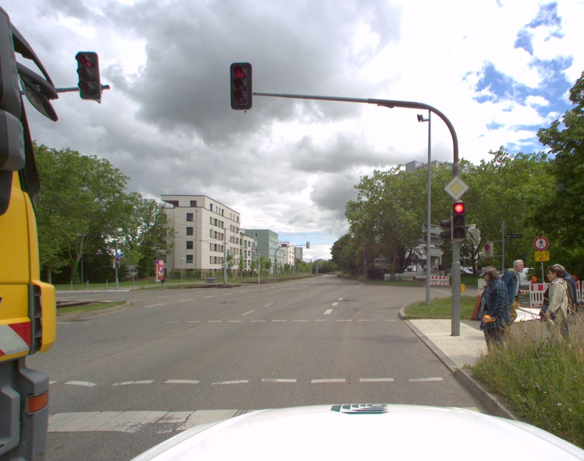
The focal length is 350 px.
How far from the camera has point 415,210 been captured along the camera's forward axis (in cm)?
4197

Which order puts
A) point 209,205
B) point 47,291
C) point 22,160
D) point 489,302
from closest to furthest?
1. point 22,160
2. point 47,291
3. point 489,302
4. point 209,205

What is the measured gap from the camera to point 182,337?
8.89 metres

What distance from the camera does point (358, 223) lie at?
40995 mm

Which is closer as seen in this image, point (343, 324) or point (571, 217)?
point (343, 324)

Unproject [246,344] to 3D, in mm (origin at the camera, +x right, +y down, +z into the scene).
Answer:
(-961, 2459, 7597)

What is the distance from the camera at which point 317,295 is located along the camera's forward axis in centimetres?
2243

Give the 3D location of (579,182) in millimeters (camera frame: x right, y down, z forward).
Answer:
(11720, -2025, 12600)

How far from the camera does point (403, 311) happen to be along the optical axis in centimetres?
1134

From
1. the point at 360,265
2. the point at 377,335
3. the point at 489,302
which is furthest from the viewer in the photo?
the point at 360,265

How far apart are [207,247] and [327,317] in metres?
70.5

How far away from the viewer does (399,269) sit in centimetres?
5298

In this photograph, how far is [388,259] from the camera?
53292 mm

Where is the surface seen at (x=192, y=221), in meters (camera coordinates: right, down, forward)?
(-19.90, -1.55, 77.44)

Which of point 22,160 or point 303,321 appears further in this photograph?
point 303,321

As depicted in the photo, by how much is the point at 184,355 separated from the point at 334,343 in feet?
9.82

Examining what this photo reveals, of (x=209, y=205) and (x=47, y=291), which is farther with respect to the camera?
(x=209, y=205)

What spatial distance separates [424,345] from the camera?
6.45 metres

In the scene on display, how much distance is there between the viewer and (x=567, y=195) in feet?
48.3

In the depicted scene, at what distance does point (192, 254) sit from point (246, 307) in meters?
63.2

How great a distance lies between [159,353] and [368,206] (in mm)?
41052

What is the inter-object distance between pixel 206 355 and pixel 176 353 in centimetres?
64

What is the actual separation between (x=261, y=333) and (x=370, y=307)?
21.9ft
